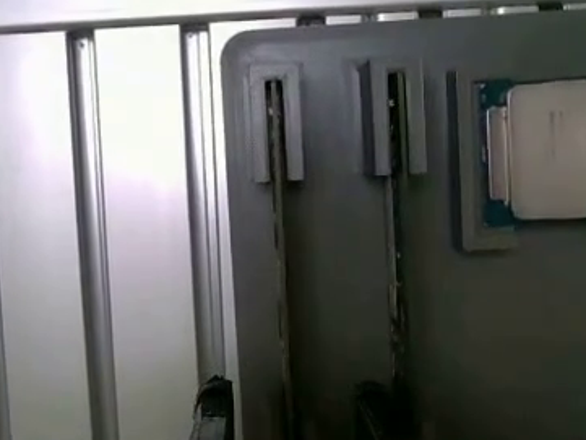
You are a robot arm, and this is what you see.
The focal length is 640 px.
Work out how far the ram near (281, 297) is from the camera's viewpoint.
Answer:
Roughly 19.8 centimetres from the viewpoint.
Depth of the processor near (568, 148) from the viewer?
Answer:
It's about 20.1 centimetres away.
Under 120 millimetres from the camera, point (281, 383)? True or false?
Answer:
False
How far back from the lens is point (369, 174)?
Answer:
Estimated at 20.2 centimetres.
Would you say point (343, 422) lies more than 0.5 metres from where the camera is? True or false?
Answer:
False
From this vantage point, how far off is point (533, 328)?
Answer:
Depth: 21.8 centimetres.
